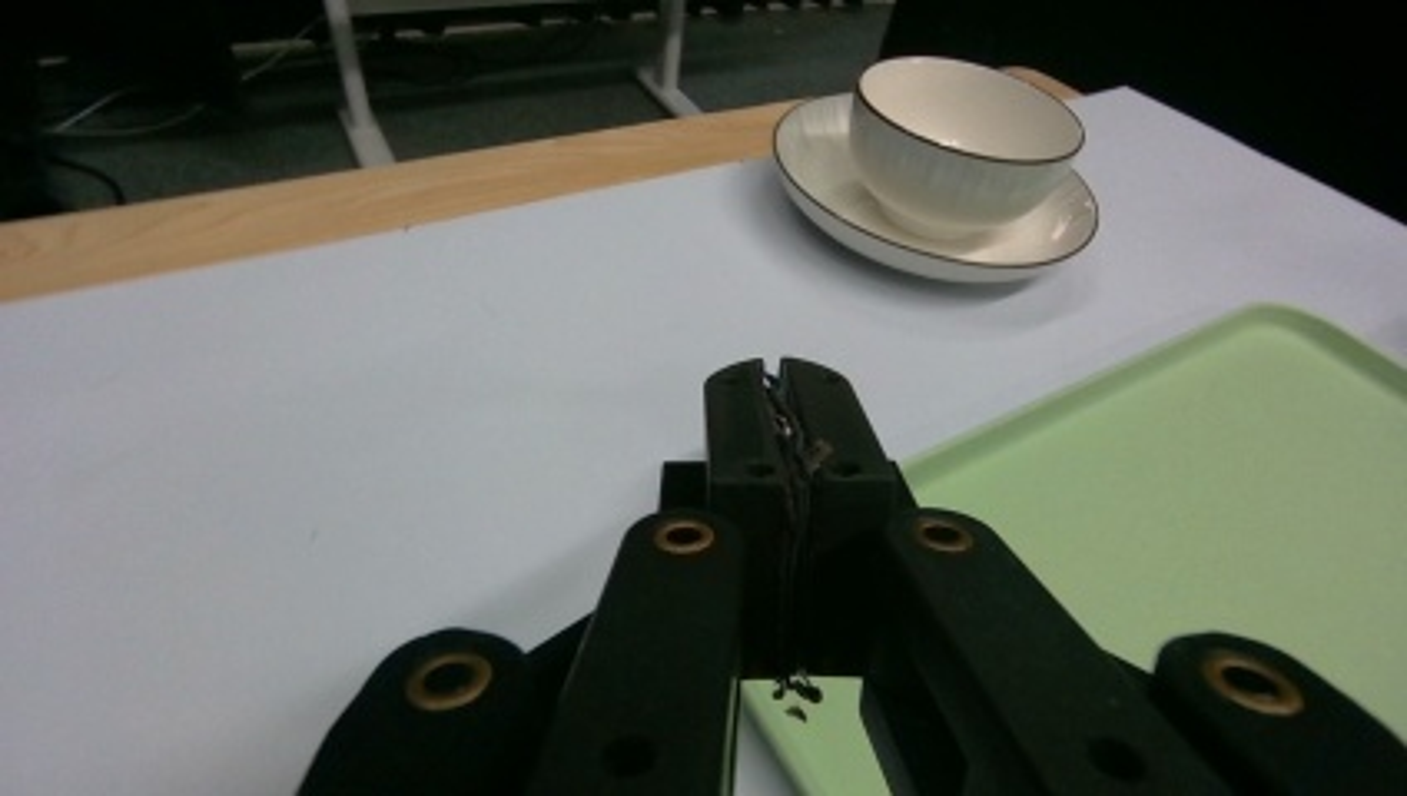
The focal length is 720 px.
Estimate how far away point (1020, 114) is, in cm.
38.8
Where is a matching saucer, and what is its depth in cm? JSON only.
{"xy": [1000, 243], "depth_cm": 38.5}
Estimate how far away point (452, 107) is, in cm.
176.3
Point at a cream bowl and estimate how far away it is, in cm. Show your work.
Pixel: (920, 157)
Endpoints: (851, 147), (1080, 147)
Apparent span = 1080 − 851 = 229 px
True span ≈ 11.1 cm
Depth = focal length × true span / apparent span = 720 × 11.1 / 229 = 34.9 cm
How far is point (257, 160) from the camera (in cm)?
151.5
